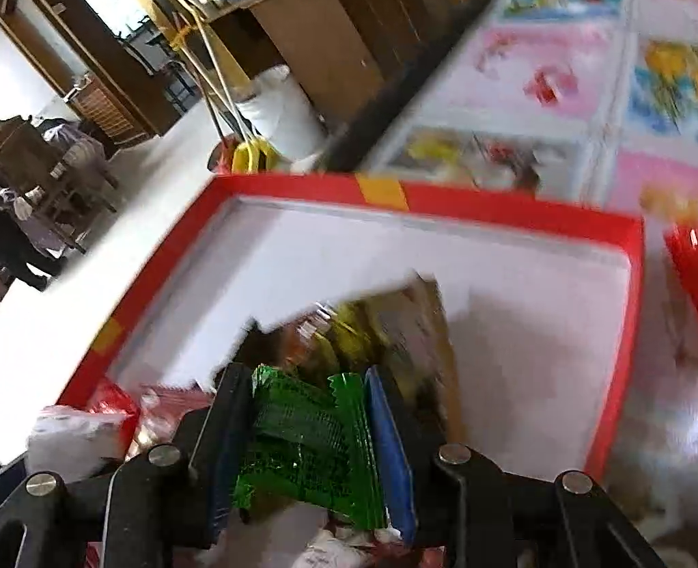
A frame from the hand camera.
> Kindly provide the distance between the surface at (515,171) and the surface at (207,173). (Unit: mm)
My estimate is 2317 millimeters.
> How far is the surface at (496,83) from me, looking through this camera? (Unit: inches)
About 10.5 inches from the camera.
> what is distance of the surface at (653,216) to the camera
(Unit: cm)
Looks like 15.8 centimeters.
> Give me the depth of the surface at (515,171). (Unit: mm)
214 millimeters from the camera.
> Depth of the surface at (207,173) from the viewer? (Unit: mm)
The camera is 2270 millimeters from the surface at (207,173).
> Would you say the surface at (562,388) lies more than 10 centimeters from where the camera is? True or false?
true
